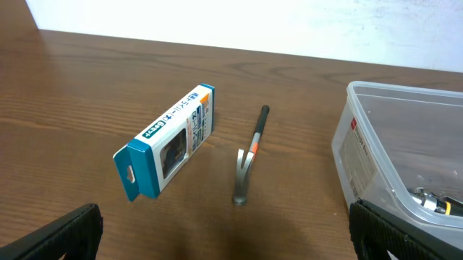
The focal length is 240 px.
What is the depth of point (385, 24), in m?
0.521
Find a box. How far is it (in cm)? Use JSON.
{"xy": [150, 159], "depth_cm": 22.4}
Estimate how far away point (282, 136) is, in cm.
35.8
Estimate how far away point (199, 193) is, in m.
0.272
